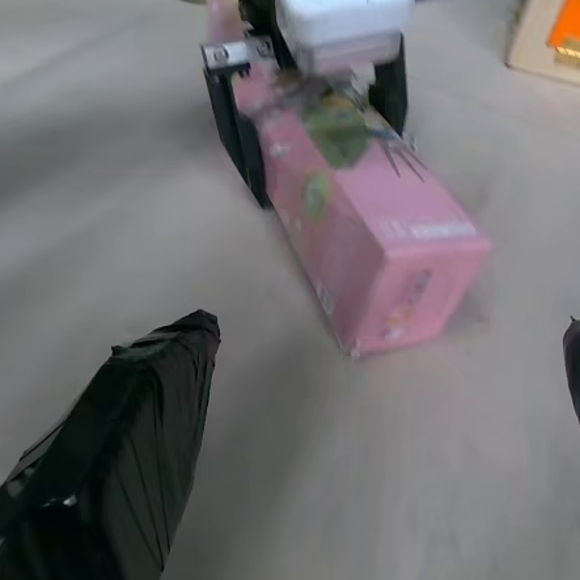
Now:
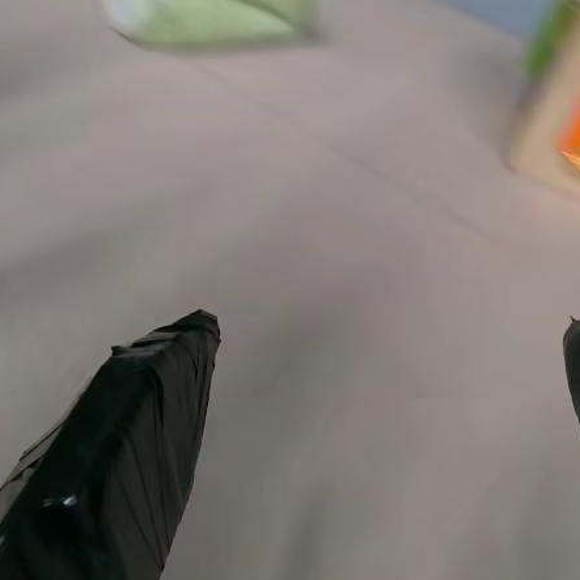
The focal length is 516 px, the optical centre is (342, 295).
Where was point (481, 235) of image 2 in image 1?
[493, 115]
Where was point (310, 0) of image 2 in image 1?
out of view
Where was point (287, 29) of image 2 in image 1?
out of view
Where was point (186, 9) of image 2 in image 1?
out of view
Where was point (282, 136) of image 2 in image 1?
hidden
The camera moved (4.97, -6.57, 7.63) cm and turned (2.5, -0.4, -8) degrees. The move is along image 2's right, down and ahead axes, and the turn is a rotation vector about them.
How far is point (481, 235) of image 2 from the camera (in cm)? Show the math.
Same point in image 1: (493, 115)
Lens distortion: small
Without the rotation = (493, 115) rotated by (-2.5, 0.4, 8) degrees = (517, 162)
Shift in y = 162 - 235 = -73 px
Pixels from centre = 162 - 295 = -133 px
Depth = (focal length · move down - pixels from centre · move ahead) / shift = (516 · (-6.57) - (-133) · 7.63) / (-73) = (-3390.12 - (-1014.79)) / (-73) = -2375.33 / (-73) = 32.5 cm
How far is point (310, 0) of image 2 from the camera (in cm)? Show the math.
Same point in image 1: out of view, so can't triangulate
Depth by eye ≈ 41.1 cm
